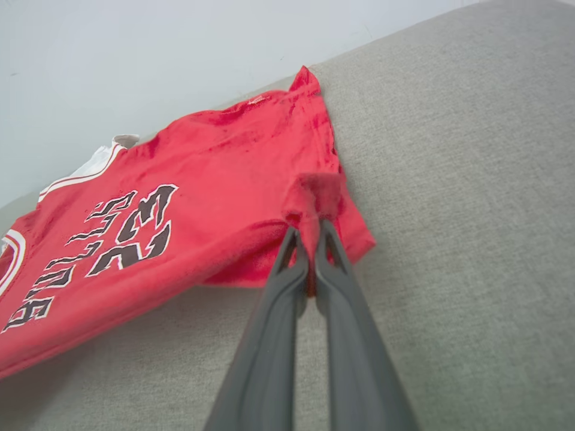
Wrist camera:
Depth estimate for the surface at <87, 360>, please. (in cm) Tell me briefly. Somewhere near 21.4 centimetres.
Along the viewing direction, how far away is the surface at <219, 373>, in cm? Tell me briefly. Around 17.0 centimetres.
Estimate the camera's range to the surface at <438, 124>. (in cm) Tell me briefly. It's about 21.4 centimetres away.
Taking 60 centimetres as the threshold, is the surface at <79, 279> beyond it from the camera? no
The surface at <79, 279> from the surface at <219, 373>, distance, in cm? Tell me briefly. Around 15.6 centimetres, point to point.
